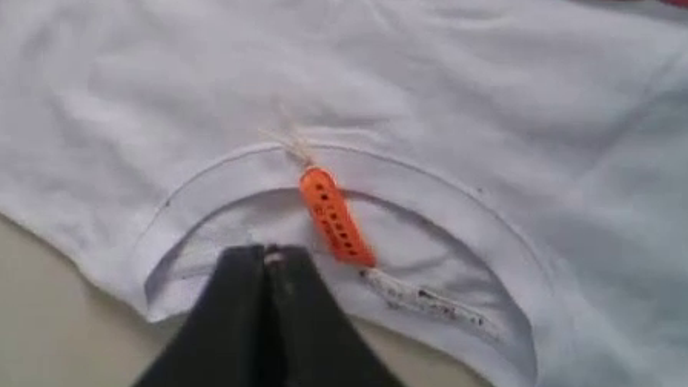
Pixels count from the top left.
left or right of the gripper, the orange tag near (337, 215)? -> right
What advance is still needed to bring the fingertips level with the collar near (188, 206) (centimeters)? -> 21.3 cm
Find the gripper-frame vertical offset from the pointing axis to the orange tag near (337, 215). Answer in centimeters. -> down by 8.3 cm
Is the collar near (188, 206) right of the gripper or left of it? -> left
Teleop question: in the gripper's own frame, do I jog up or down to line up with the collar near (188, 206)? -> down
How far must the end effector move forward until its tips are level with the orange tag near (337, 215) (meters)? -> 0.176 m
